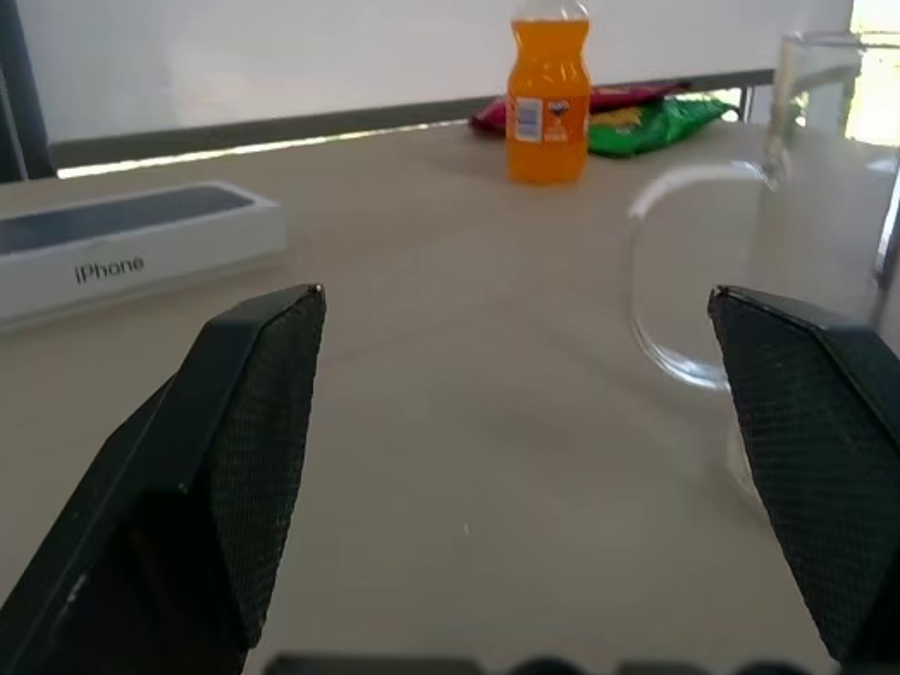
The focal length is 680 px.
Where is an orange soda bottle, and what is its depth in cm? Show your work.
Location: (548, 81)
Edges: (512, 67), (585, 71)
Size in the image = √((585 − 512)² + (71 − 67)²) = 73 px
Real size ≈ 5.3 cm
Distance = focal length × real size / size in the image = 680 × 5.3 / 73 = 49.4 cm
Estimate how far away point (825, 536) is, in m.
0.072
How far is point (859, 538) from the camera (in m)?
0.067
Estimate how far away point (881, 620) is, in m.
0.064
